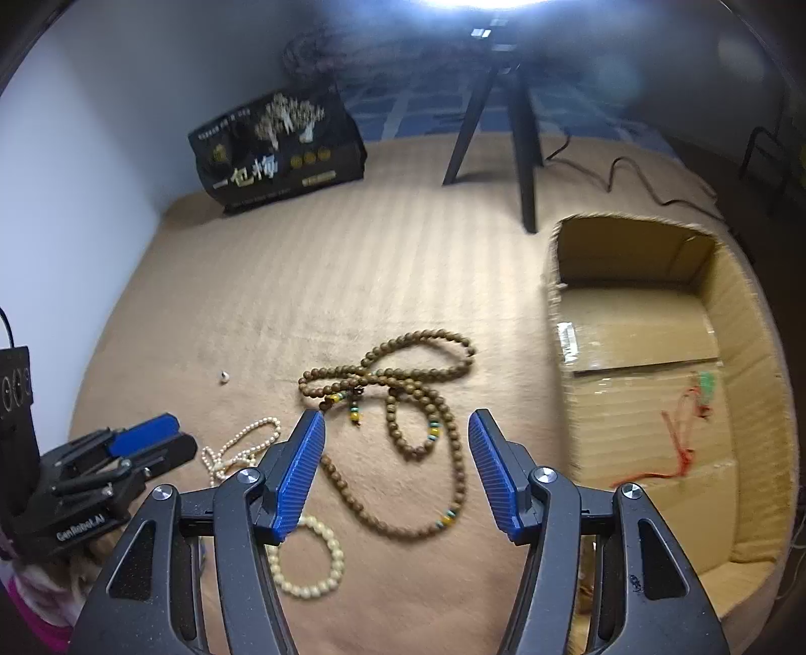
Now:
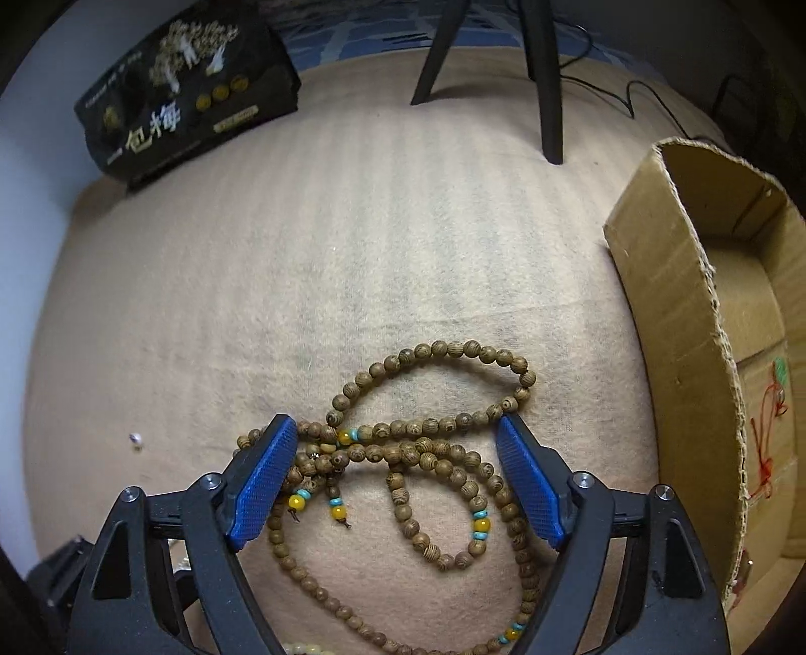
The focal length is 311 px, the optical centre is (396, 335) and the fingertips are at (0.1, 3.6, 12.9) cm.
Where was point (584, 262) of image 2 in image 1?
[526, 296]
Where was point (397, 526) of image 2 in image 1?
[387, 428]
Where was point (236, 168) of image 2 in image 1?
[318, 216]
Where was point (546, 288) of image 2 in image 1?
[495, 310]
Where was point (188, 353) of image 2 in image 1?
[277, 327]
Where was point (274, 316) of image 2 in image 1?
[339, 311]
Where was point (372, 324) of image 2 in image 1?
[393, 321]
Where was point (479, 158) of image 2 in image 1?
[476, 230]
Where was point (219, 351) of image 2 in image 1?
[300, 327]
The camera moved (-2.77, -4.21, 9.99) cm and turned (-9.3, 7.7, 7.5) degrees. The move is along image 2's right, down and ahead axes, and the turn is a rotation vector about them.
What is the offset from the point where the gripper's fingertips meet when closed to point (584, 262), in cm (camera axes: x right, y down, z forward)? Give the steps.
In image 1: (526, 296)
Lens distortion: too large to triangulate
Depth ~ 12.6 cm
Right of the camera ~ 9.0 cm
Down from the camera ~ -3.5 cm
Offset = (right, down, depth) - fingertips = (9.0, -3.5, 12.6) - (0.1, 3.6, 12.9) = (8.9, -7.1, -0.3) cm
Is that point where the fingertips would close? no
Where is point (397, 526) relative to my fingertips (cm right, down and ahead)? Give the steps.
In image 1: (387, 428)
Lens distortion: too large to triangulate
Depth ~ 10.2 cm
Right of the camera ~ 0.0 cm
Down from the camera ~ 7.3 cm
Offset = (right, down, depth) - fingertips = (0.0, 7.3, 10.2) - (0.1, 3.6, 12.9) = (-0.1, 3.7, -2.7) cm
Is that point where the fingertips would close? no
